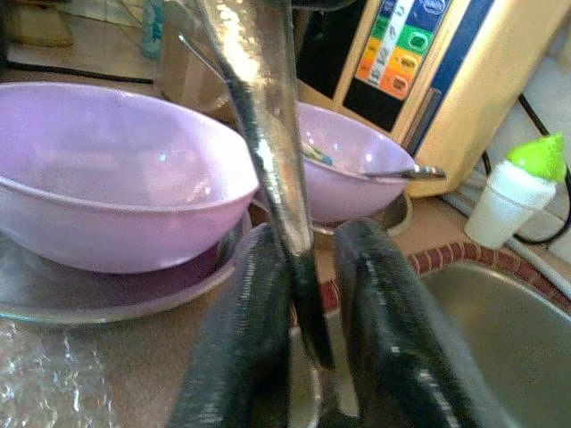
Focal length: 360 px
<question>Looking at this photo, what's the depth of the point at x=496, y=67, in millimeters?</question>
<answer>300 mm</answer>
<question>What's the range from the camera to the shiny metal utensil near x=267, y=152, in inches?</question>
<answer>2.6 in</answer>
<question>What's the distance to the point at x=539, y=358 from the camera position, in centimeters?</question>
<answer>33.0 cm</answer>
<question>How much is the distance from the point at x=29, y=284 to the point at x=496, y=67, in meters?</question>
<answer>0.358 m</answer>
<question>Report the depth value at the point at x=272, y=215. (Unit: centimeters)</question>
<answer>7.0 cm</answer>
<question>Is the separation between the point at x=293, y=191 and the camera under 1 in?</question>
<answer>no</answer>
